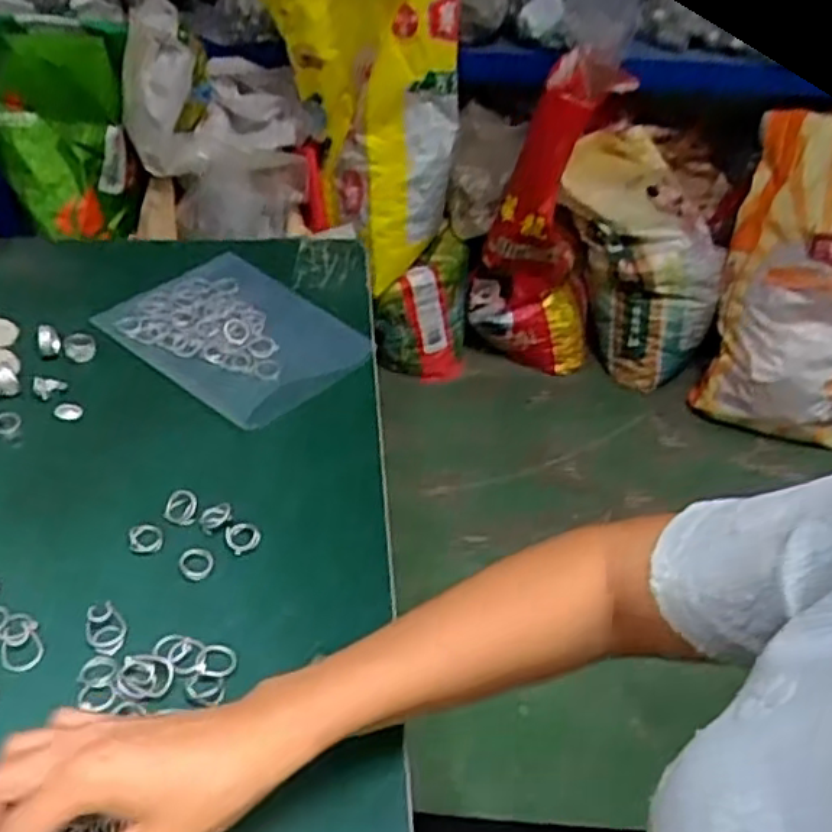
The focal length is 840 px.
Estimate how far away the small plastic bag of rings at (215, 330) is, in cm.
69.1
